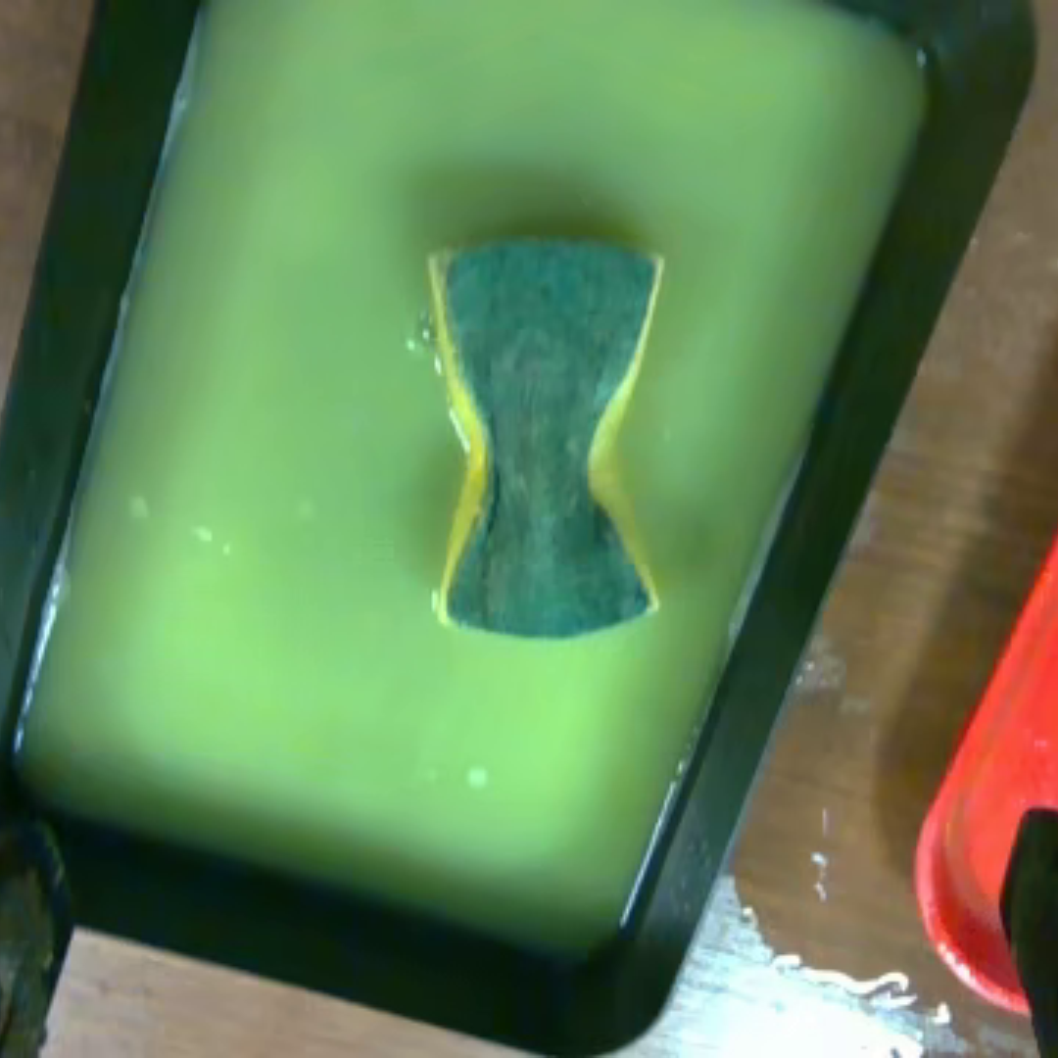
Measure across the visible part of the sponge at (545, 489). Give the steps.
Physical size: about 9.2 cm
Opposite edges: (545, 239), (545, 636)
Size in the image = 636 - 239 = 397 px
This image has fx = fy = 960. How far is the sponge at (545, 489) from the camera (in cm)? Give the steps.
Depth = focal length * physical size / size in the image = 960 * 9.2 / 397 = 22.2 cm
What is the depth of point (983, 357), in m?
0.249
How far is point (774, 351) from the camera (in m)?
0.243
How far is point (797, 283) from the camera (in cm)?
24.0
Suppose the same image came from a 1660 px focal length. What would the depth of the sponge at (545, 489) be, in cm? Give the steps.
Depth = focal length * physical size / size in the image = 1660 * 9.2 / 397 = 38.5 cm
